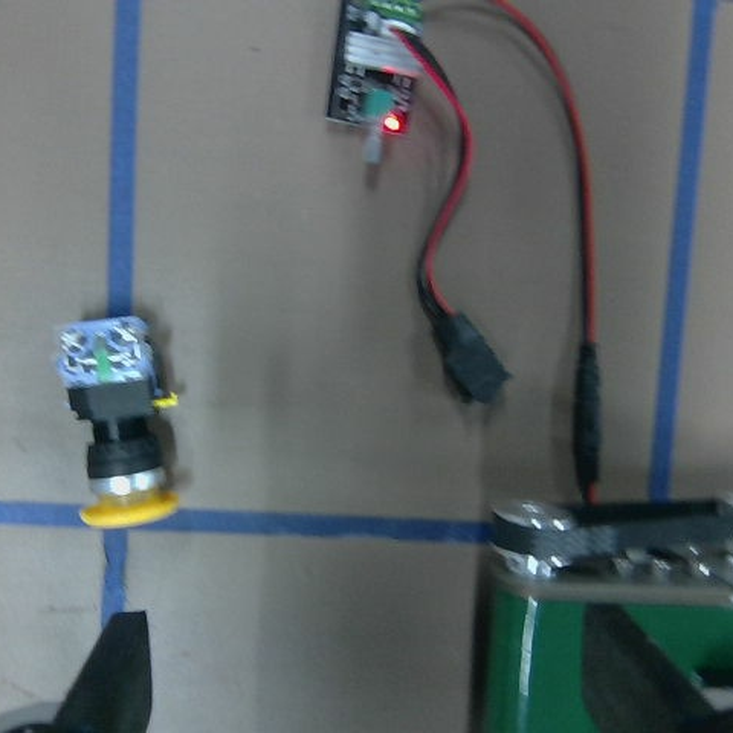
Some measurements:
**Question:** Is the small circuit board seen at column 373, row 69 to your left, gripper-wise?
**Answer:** nope

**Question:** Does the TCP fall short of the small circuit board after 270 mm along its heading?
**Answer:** nope

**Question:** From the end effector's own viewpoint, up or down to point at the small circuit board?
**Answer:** up

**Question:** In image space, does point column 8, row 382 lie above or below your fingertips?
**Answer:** above

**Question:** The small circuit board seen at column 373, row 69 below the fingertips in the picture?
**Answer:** nope

